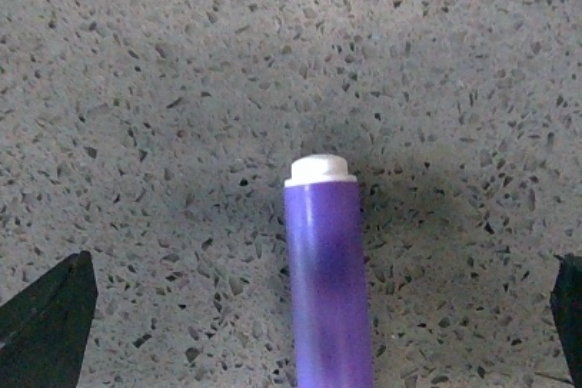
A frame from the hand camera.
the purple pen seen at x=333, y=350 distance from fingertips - 2.2 cm
